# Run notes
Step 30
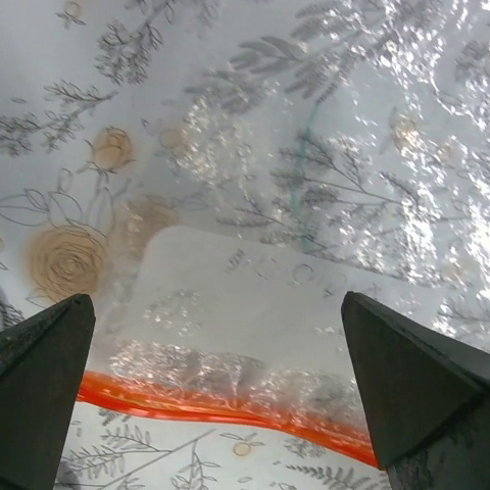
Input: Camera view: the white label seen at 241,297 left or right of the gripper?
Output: right
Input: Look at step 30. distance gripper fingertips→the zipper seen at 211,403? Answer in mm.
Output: 89
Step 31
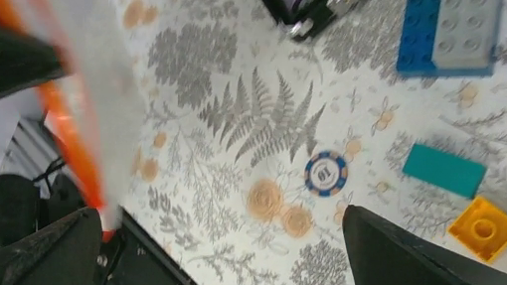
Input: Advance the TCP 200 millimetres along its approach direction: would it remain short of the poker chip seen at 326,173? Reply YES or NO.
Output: NO
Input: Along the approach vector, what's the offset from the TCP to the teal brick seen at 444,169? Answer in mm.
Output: 109
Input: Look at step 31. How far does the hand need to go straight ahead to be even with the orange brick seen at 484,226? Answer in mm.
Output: 63
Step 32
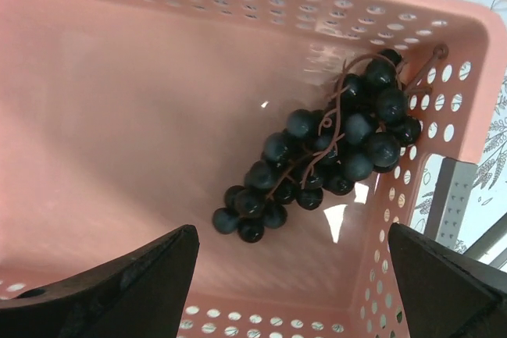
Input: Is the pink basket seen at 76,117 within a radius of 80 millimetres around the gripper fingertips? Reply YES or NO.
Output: NO
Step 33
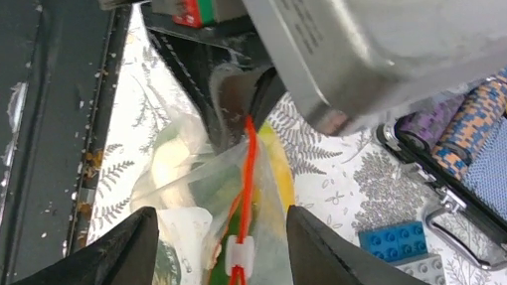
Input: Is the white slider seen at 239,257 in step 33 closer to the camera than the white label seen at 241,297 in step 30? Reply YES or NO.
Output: YES
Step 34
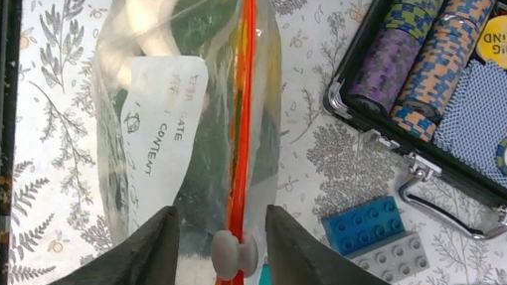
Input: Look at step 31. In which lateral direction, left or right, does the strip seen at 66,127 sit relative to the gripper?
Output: left
